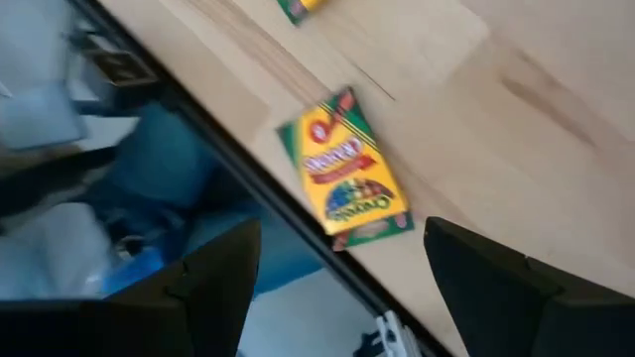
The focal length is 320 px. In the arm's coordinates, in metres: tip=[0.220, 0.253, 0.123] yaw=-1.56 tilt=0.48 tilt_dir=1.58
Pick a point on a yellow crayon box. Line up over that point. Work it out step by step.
Yellow crayon box: pixel (355, 194)
Spot straight below the gripper: (423, 142)
Error right in the image ≈ -0.043 m
Error up in the image ≈ -0.045 m
Image right, in the arm's axes = (cos(yaw), sin(yaw)) = (cos(-1.56), sin(-1.56)) = (0.011, -1.000)
Image up, in the arm's axes = (-sin(yaw), cos(yaw)) = (1.000, 0.011)
Move = error right * image right + error up * image up = -0.043 * (0.011, -1.000) + (-0.045) * (1.000, 0.011) = (-0.045, 0.043) m
Target = tip + move = (0.220, 0.253) + (-0.045, 0.043) = (0.175, 0.296) m
Length of the move = sqrt((-0.045)^2 + 0.043^2) = 0.062 m
Already lined up (within 0.02 m)? 0.062 >= 0.02, so no
